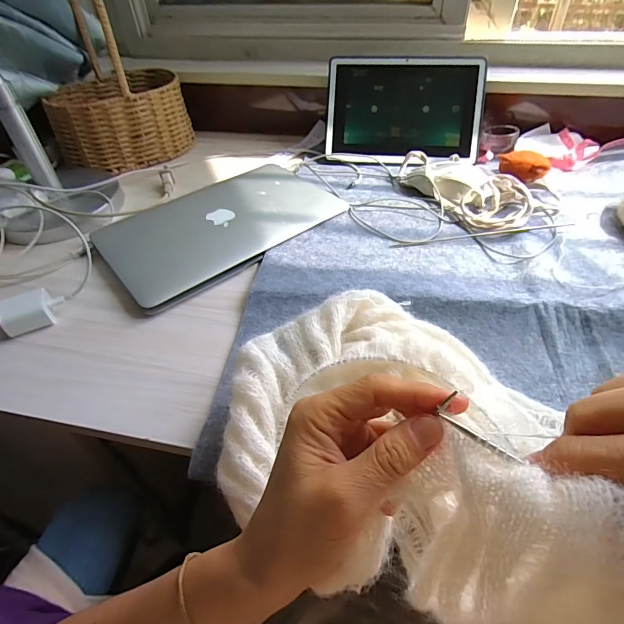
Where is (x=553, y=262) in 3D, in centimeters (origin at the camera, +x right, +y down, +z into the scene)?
(27.6, -5.7, 45.9)

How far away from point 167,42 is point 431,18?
494 mm

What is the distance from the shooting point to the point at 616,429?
0.152 meters

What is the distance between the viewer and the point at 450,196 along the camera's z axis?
0.544 m

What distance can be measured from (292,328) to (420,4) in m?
0.642

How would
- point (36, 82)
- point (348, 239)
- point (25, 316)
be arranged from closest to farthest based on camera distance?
point (25, 316), point (348, 239), point (36, 82)

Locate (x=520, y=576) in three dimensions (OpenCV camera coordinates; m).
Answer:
(0.084, 0.106, 0.161)

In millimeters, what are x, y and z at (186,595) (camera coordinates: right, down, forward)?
(-63, 142, 201)

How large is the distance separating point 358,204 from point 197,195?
23.2 cm

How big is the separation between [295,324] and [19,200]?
1.517 ft

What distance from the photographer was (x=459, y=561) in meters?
0.180

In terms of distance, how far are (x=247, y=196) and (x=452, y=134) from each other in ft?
1.115

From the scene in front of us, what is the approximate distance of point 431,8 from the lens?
25.88 inches

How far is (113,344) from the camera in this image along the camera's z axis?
16.02 inches

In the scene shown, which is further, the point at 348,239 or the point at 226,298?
the point at 348,239

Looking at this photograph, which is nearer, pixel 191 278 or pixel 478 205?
pixel 191 278

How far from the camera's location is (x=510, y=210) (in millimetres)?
529

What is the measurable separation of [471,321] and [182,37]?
766 millimetres

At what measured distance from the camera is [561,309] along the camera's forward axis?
387 mm

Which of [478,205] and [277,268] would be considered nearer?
[277,268]

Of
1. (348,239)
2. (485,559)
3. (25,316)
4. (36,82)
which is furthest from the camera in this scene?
(36,82)

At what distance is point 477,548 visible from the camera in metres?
0.168

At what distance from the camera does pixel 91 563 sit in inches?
13.92
